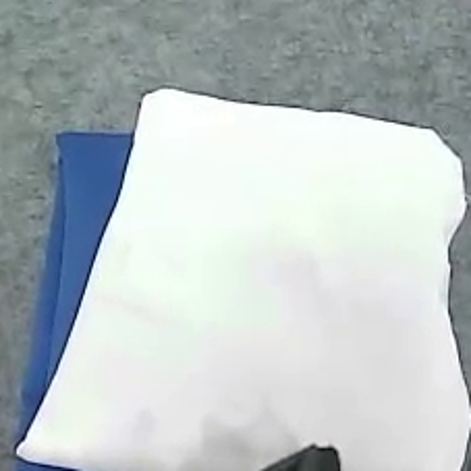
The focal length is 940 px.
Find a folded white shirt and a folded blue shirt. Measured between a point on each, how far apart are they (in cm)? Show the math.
Folded white shirt: at (270, 289), depth ≈ 30.8 cm
Folded blue shirt: at (69, 218), depth ≈ 32.3 cm
Gap across the image ≈ 7.5 cm
Depth gap = 32.3 - 30.8 = 1.5 cm
Straight-line distance = √(gap across the image² + depth gap²) = √(7.5² + 1.5²) = 7.6 cm
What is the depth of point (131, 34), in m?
0.373
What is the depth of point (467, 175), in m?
0.381
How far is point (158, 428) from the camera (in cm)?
28.1
